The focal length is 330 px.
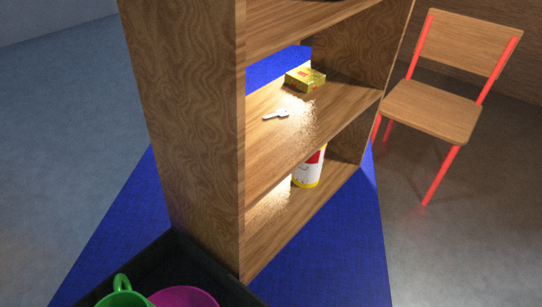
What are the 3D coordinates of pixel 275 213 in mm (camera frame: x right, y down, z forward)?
(10, 129, 714)

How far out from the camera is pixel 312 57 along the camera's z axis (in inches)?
30.28

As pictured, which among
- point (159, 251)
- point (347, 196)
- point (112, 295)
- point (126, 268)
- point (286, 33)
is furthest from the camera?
point (347, 196)

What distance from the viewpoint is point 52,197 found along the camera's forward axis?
1.711 metres

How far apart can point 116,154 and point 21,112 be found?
0.832 meters

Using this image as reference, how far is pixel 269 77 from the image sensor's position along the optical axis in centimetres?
116.8

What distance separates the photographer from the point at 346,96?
66.7 centimetres

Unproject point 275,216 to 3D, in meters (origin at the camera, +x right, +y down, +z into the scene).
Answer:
(0.010, 0.134, 0.709)

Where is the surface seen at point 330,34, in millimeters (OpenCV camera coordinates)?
(126, -253, 711)

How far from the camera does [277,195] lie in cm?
75.3

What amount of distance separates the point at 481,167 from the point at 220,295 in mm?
2046

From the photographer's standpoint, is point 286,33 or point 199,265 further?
point 199,265

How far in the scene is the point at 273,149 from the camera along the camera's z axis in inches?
21.17

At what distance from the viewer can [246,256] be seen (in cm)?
63.6

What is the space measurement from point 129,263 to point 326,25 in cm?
47.0

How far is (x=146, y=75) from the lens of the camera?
0.417 m

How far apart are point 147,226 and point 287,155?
355 mm

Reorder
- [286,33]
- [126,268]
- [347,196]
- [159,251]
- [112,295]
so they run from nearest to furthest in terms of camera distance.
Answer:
1. [286,33]
2. [112,295]
3. [126,268]
4. [159,251]
5. [347,196]

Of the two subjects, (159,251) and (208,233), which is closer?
(208,233)

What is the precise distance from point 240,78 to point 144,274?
44.9cm

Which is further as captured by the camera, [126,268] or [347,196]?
[347,196]

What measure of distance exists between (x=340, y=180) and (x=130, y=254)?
0.483 meters

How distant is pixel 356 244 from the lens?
0.685 metres
